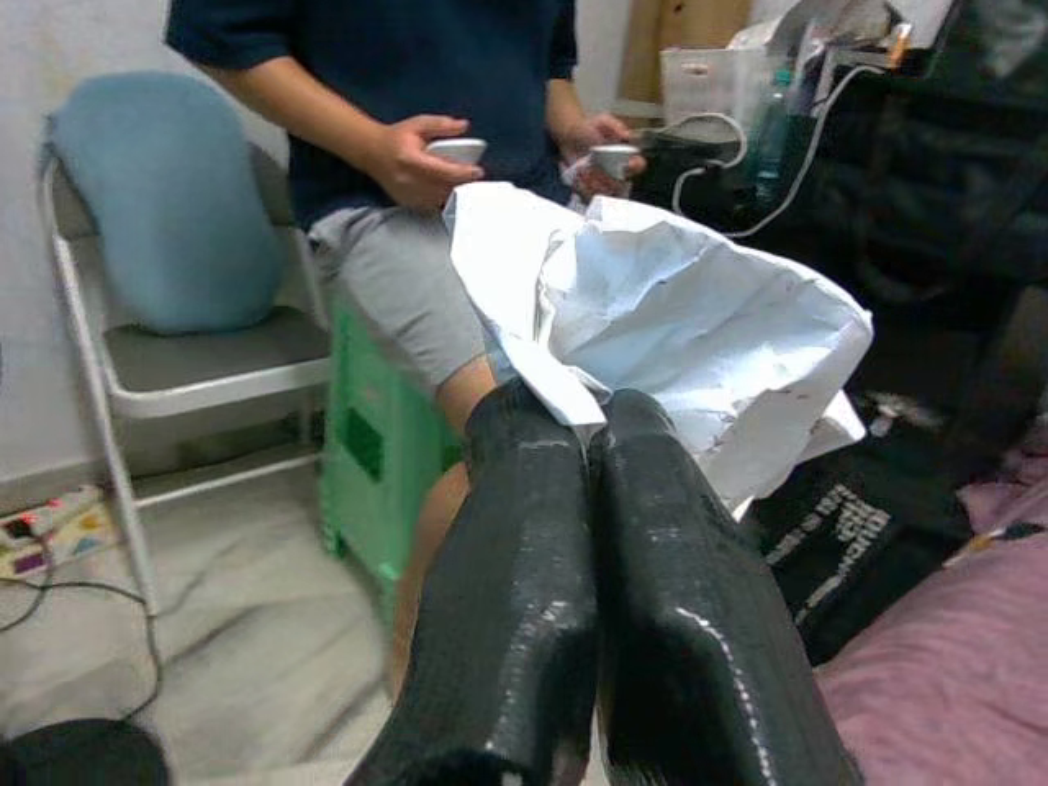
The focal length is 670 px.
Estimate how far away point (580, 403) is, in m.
0.086
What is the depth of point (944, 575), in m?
0.711
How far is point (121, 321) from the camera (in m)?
1.163
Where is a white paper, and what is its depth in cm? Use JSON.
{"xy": [619, 295], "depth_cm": 10.7}
